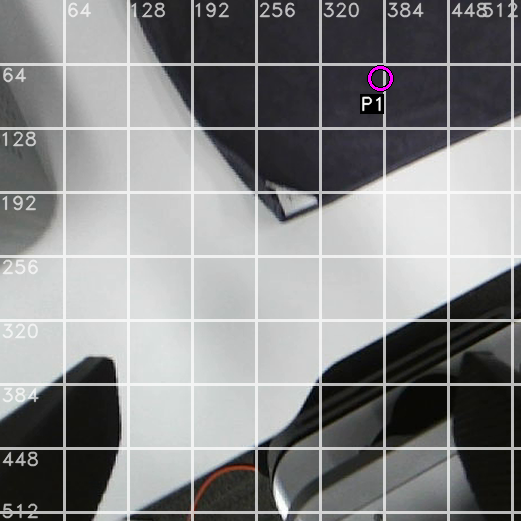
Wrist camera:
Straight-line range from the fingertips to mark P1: 33.6 cm.
